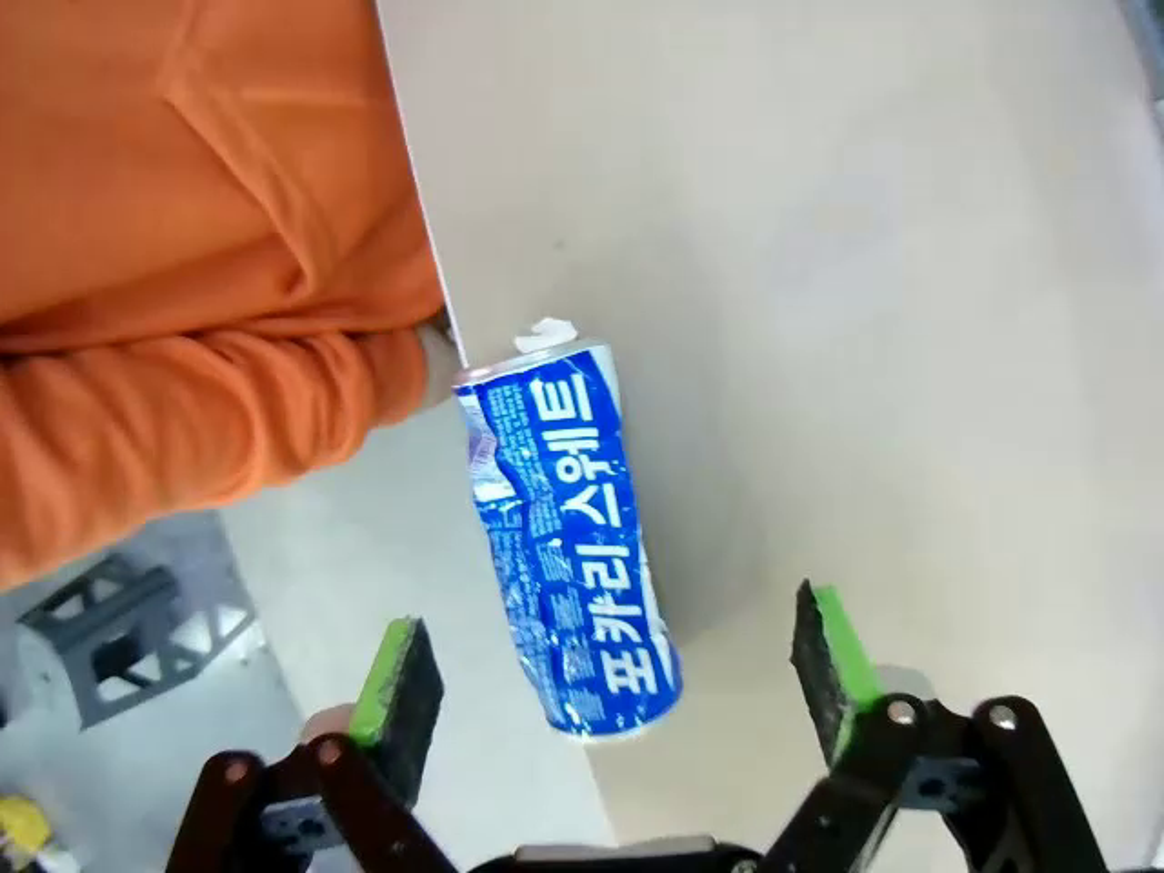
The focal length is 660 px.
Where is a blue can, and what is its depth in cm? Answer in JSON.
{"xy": [568, 546], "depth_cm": 20.2}
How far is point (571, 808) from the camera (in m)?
1.320
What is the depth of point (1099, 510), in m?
0.197
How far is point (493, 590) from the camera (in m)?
1.240
